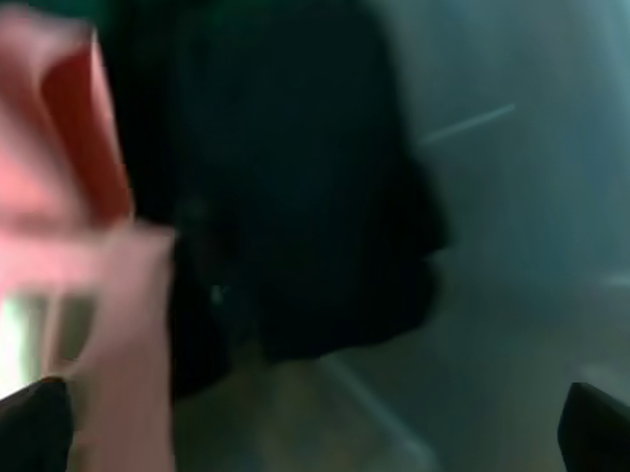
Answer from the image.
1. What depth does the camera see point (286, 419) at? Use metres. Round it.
0.25 m
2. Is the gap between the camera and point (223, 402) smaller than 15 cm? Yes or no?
no
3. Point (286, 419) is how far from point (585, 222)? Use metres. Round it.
0.23 m
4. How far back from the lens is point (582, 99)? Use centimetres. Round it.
31 cm
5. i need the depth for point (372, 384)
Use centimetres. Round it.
26 cm
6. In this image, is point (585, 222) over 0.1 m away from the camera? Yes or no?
yes
